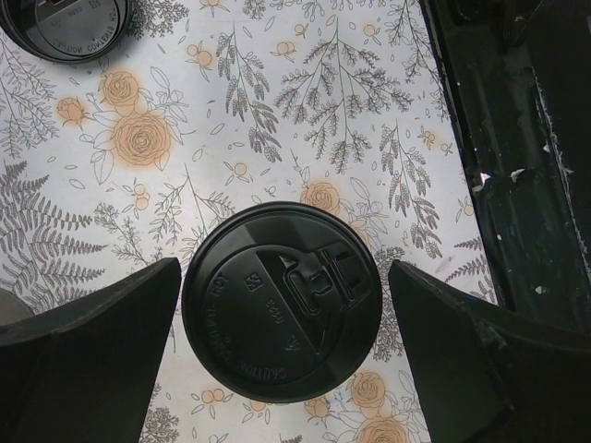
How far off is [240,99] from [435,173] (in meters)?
0.160

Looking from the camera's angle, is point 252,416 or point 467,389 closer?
point 467,389

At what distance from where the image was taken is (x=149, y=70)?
0.271 m

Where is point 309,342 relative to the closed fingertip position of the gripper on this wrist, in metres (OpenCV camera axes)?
(0.010, 0.031, 0.001)

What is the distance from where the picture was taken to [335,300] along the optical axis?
0.150 metres

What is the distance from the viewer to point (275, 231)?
151 millimetres

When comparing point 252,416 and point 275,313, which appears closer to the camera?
point 275,313

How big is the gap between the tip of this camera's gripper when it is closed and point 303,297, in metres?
0.014

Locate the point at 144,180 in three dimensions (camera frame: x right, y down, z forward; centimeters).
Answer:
(-10.6, -3.3, 26.8)

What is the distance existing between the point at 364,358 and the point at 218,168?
17.6cm

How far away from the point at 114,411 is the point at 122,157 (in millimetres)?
213

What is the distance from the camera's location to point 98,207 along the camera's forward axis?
0.265 metres

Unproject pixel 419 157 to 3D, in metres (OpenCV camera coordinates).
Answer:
(0.102, -0.052, 0.279)

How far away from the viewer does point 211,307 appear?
0.149 m

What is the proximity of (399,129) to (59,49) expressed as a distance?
0.261 metres

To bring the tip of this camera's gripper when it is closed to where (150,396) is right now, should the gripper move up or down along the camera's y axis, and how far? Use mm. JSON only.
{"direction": "down", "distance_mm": 39}

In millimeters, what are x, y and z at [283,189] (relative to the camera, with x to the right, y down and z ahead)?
(-4, -26, 273)

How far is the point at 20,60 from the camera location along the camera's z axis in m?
0.266

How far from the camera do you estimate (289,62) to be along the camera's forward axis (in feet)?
0.908

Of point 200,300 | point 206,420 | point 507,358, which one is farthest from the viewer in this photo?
point 206,420

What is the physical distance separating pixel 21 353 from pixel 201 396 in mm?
226

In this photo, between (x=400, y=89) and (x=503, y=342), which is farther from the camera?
(x=400, y=89)

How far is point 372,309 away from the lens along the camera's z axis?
150 millimetres

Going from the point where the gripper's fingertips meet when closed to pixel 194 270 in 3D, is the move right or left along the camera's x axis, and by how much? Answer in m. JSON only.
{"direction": "left", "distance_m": 0.038}

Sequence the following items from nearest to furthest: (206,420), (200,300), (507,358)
(507,358) → (200,300) → (206,420)

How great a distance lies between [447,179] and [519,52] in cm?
12.1

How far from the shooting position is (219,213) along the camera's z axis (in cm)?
26.9
